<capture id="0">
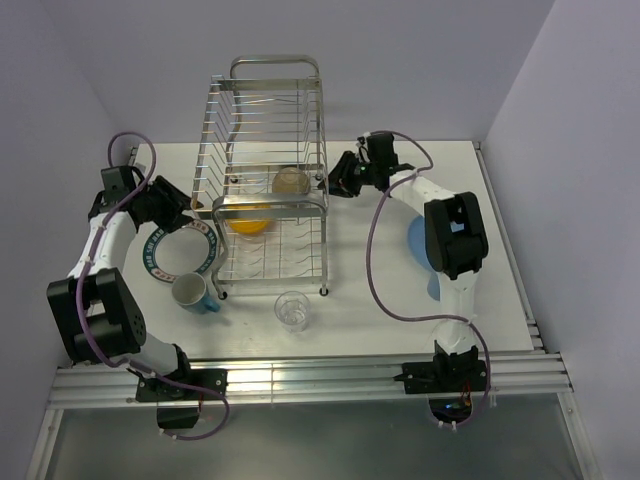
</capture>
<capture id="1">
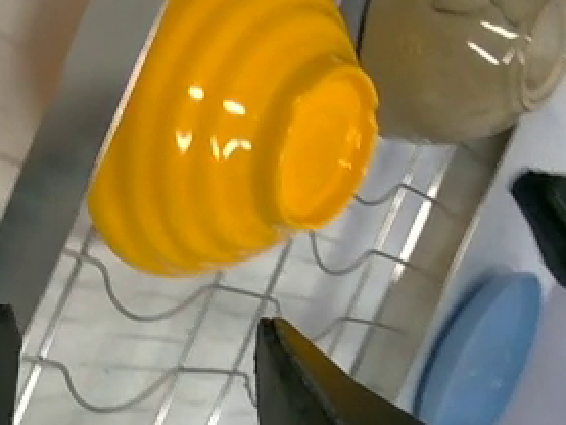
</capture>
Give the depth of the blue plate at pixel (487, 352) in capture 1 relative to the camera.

780 mm.

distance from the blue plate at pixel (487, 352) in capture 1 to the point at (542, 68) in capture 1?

475 mm.

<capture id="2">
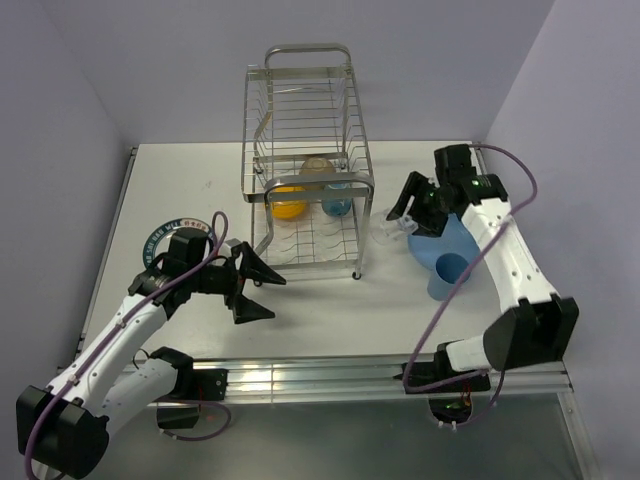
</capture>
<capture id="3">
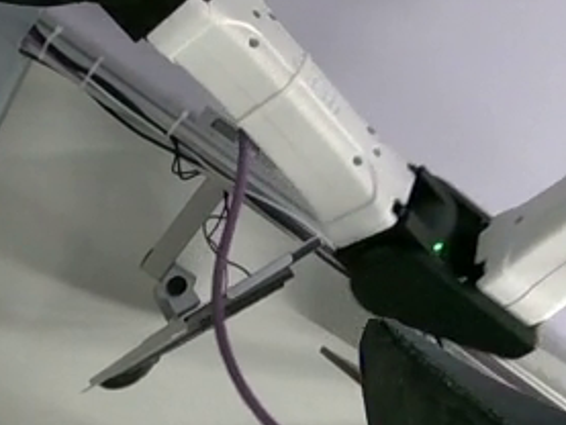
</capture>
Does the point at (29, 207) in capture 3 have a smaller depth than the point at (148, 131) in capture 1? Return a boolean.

False

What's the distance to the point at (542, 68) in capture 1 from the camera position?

353 mm.

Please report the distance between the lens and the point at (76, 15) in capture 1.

289 mm.

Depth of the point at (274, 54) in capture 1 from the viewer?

255 mm.

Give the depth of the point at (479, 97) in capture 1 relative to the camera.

349 mm.

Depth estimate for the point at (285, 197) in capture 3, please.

914 mm.

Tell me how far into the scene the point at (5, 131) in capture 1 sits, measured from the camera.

279 mm.

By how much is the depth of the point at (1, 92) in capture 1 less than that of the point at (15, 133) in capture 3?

772 mm.

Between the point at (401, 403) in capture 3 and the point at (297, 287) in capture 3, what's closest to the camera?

The point at (401, 403) in capture 3.

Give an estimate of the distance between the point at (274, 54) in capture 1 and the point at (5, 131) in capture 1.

102 mm.

